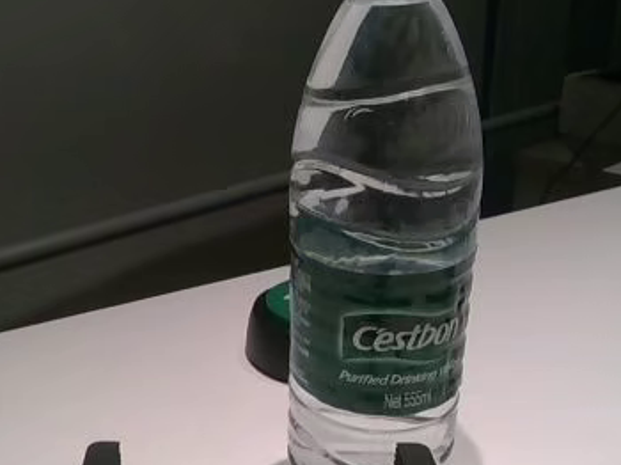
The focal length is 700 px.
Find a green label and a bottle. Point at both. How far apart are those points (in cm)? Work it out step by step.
Green label: pixel (378, 338), depth ≈ 23.2 cm
Bottle: pixel (387, 176), depth ≈ 21.2 cm
Offset in the image plane ≈ 5.1 cm
Depth offset = 23.2 - 21.2 = 2.0 cm
Straight-line distance = √(offset in the image plane² + depth offset²) = √(5.1² + 2.0²) = 5.5 cm
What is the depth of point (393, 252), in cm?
22.1
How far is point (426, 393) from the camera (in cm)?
24.2
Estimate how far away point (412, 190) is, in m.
0.213
